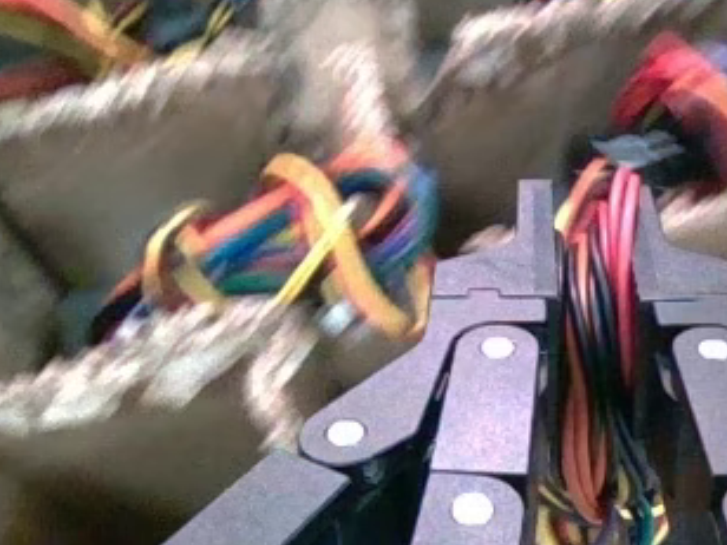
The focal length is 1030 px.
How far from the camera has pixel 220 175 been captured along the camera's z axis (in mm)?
318

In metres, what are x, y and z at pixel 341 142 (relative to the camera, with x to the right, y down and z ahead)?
(-0.005, -0.037, 0.292)

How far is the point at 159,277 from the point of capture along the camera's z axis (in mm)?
267

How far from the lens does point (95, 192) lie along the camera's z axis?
1.020 ft

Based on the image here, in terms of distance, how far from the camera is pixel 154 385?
10.02 inches

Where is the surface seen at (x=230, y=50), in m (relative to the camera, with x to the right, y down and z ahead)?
(-0.036, -0.062, 0.289)

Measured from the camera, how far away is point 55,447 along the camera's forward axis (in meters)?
0.267

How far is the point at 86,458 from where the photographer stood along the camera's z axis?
27.6cm

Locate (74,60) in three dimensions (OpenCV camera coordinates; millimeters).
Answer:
(-79, -60, 299)

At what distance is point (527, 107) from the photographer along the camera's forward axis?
312 mm

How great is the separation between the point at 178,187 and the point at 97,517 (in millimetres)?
97

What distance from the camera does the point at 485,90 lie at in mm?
304

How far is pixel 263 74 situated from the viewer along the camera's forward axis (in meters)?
0.292
